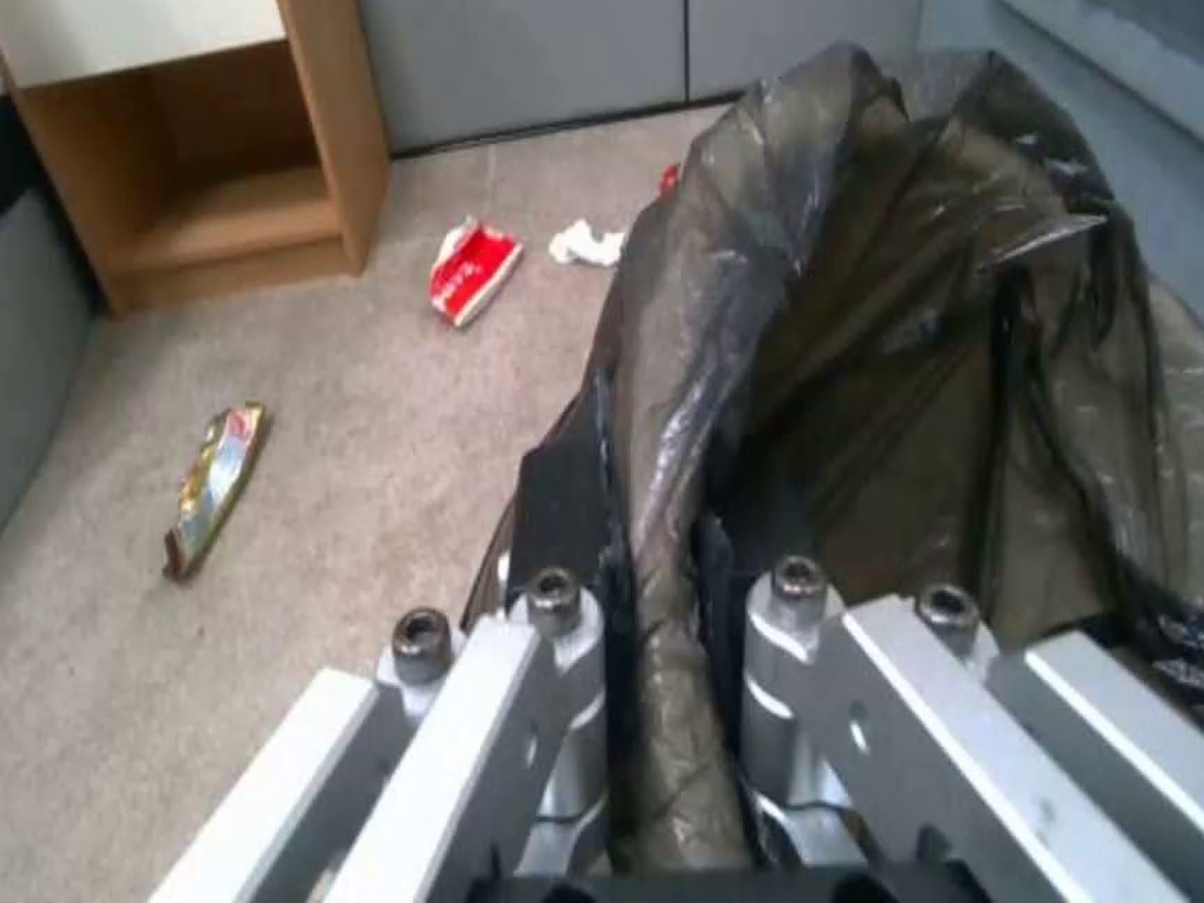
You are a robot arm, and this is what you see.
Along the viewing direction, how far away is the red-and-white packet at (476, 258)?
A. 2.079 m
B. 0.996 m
B
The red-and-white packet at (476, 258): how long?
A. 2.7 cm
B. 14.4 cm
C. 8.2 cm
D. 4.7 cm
B
